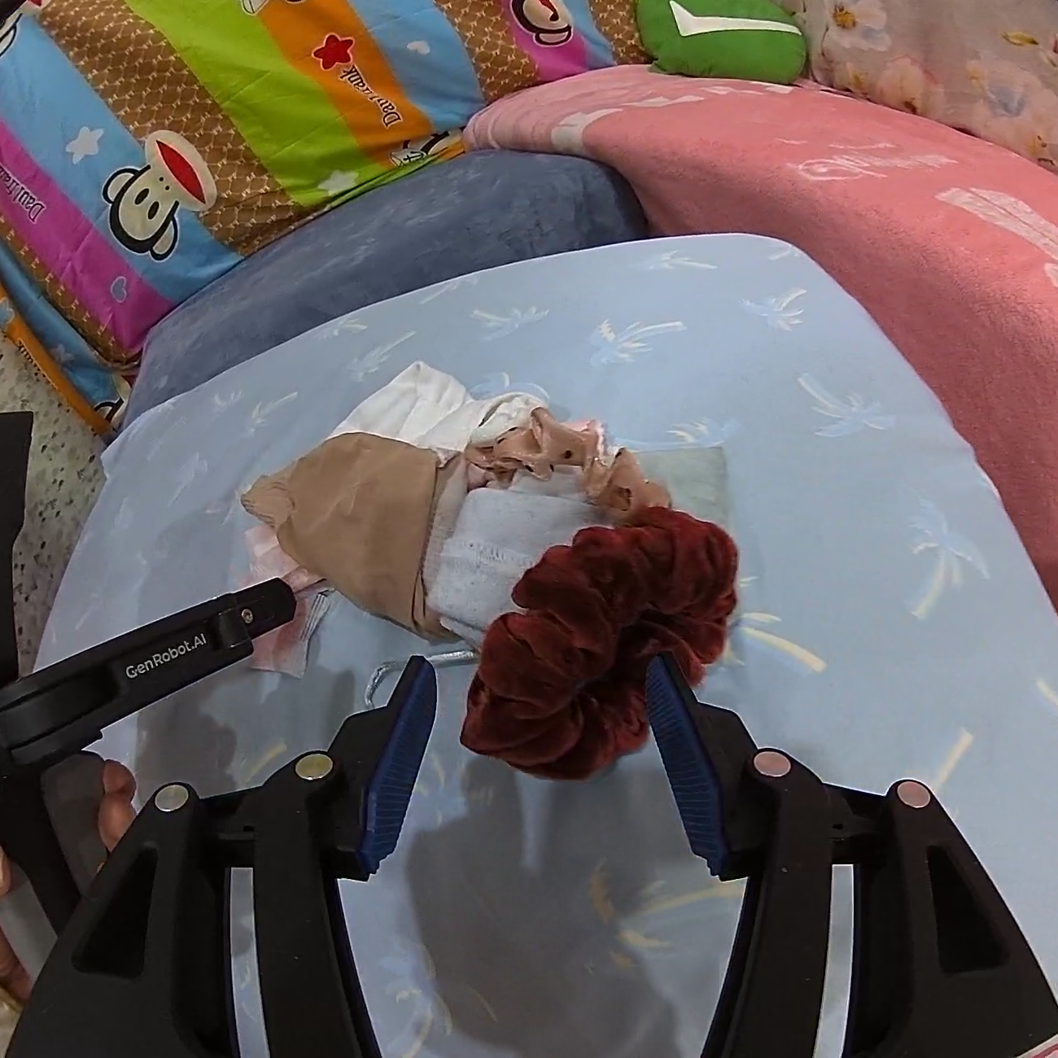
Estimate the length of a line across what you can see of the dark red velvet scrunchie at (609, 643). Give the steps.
True size ≈ 7.8 cm
Edge pixels: (504, 762), (697, 519)
Apparent size = √((697 - 504)² + (762 - 519)²) = 310 px
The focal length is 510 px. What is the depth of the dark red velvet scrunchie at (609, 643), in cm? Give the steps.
Distance = focal length × true size / apparent size = 510 × 7.8 / 310 = 12.8 cm
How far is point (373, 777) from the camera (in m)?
0.077
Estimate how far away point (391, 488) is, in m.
0.175
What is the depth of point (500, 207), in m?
0.493
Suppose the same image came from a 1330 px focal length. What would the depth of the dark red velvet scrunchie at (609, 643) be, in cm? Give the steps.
Distance = focal length × true size / apparent size = 1330 × 7.8 / 310 = 33.5 cm
